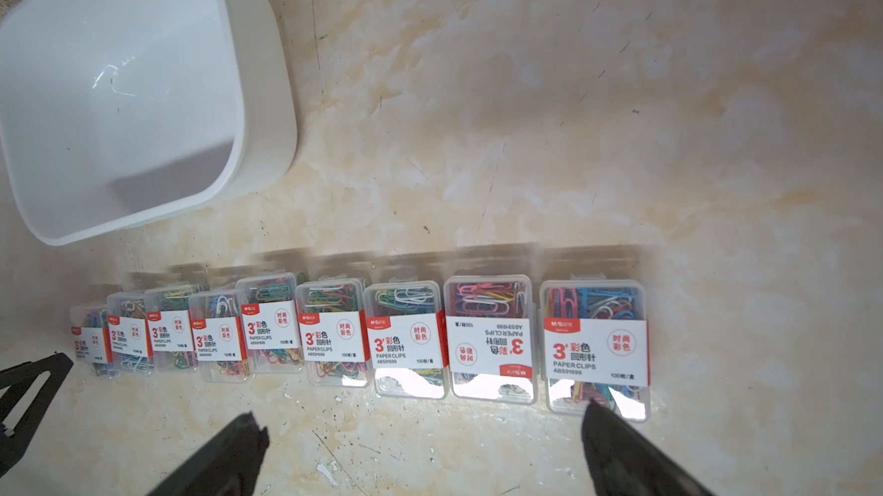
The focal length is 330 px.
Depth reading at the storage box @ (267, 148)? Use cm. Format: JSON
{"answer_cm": 21.6}
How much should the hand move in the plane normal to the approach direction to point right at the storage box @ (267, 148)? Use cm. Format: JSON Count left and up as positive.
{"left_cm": 10.3, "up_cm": 4.2}
